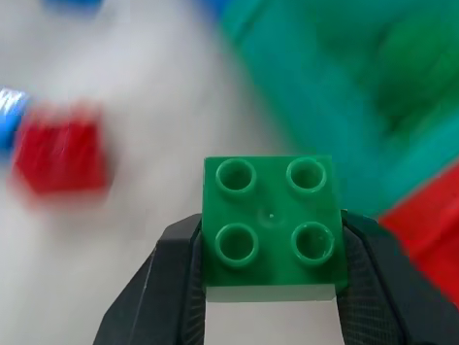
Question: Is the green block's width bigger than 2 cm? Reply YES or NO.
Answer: YES

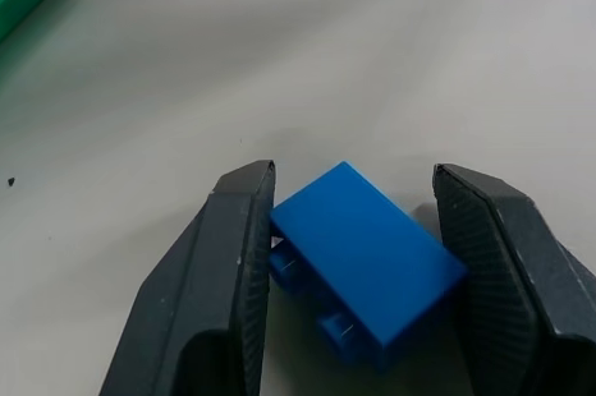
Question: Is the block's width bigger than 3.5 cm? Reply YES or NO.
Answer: NO

